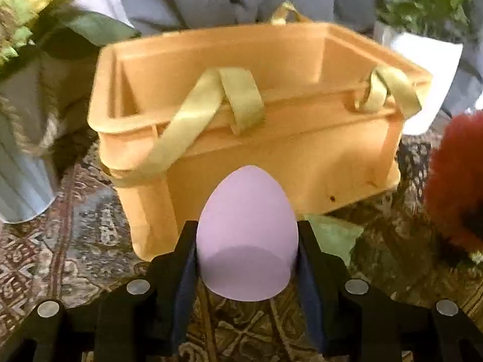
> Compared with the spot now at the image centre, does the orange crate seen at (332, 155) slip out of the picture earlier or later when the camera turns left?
earlier
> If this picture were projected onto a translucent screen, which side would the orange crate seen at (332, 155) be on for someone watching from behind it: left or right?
left
